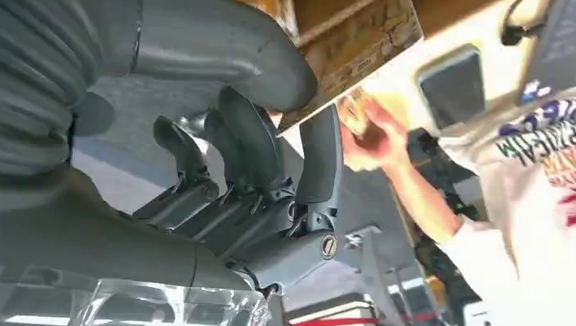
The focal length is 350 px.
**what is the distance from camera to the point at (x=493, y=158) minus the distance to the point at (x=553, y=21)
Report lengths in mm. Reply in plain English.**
by 407mm

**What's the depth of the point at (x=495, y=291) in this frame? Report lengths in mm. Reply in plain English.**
Estimated at 659mm.

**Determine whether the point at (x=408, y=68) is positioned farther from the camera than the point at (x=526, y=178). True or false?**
False.

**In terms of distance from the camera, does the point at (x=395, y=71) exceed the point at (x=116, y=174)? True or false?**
False.

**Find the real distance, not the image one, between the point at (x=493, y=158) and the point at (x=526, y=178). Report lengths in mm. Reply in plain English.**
approx 82mm

